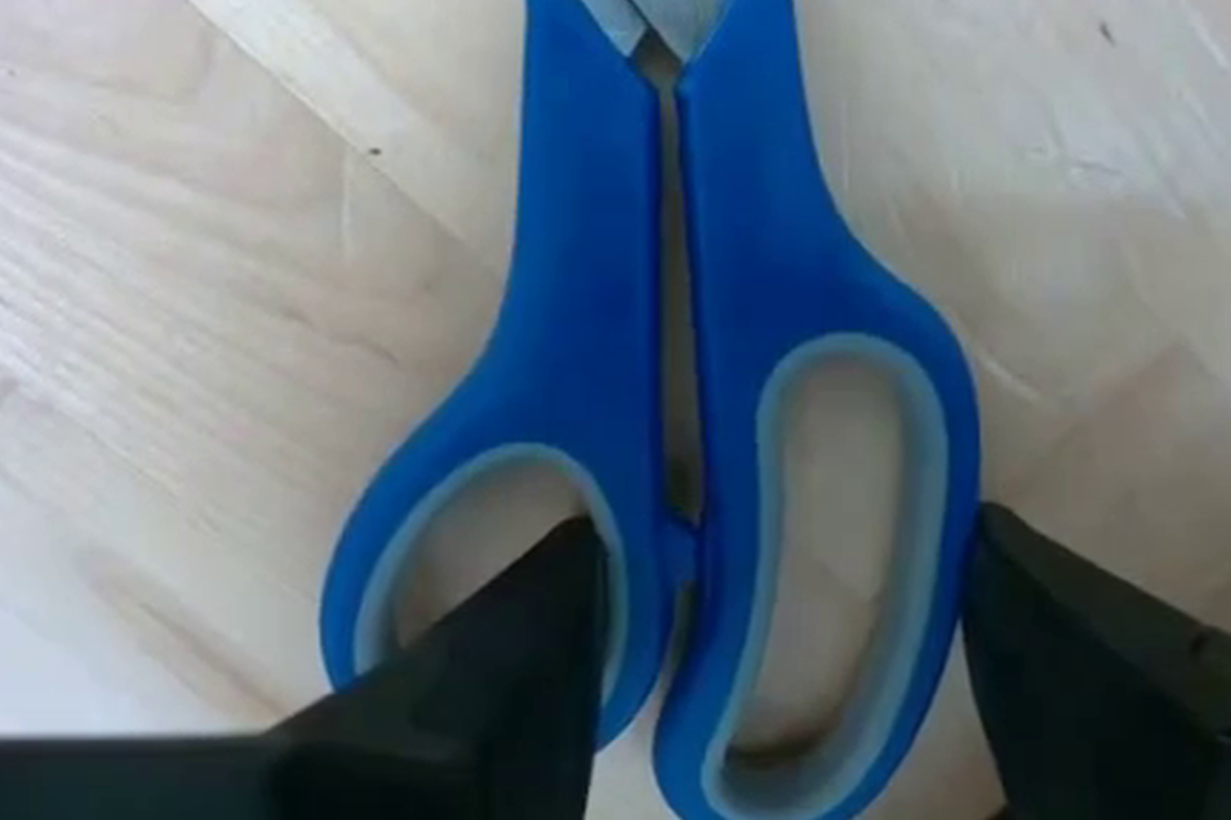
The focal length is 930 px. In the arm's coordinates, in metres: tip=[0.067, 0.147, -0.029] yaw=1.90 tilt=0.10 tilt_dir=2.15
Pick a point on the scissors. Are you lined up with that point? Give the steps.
Scissors: pixel (801, 301)
Where the gripper would land: (774, 550)
Offset right in the image: about -0.001 m
Offset up in the image: about 0.032 m
Image right, in the arm's axes = (cos(yaw), sin(yaw)) = (cos(1.90), sin(1.90)) = (-0.323, 0.946)
Image up, in the arm's axes = (-sin(yaw), cos(yaw)) = (-0.946, -0.323)
Move = offset right * image right + offset up * image up = -0.001 * (-0.323, 0.946) + 0.032 * (-0.946, -0.323) = (-0.030, -0.011) m
Target = tip + move = (0.067, 0.147) + (-0.030, -0.011) = (0.037, 0.136) m
Distance to move = sqrt((-0.030)^2 + (-0.011)^2) = 0.032 m
Lined up (within 0.02 m)? 0.032 >= 0.02, so no
